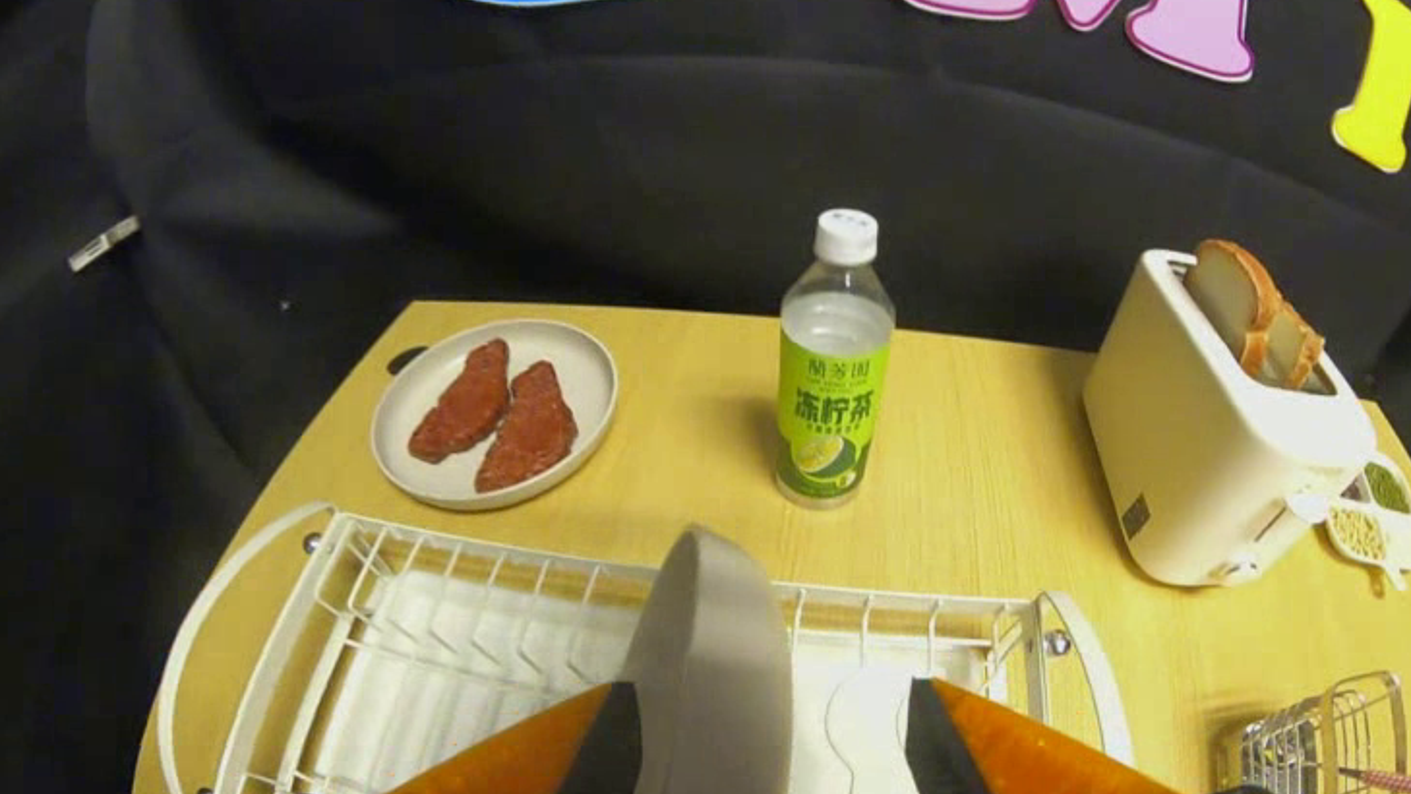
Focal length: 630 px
<question>Quick check: the green-labelled bottle wider than 40 millimeters? (Y/N)</question>
<answer>Y</answer>
<question>Who is nearer to the camera, the white toaster or the wooden table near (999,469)?</question>
<answer>the white toaster</answer>
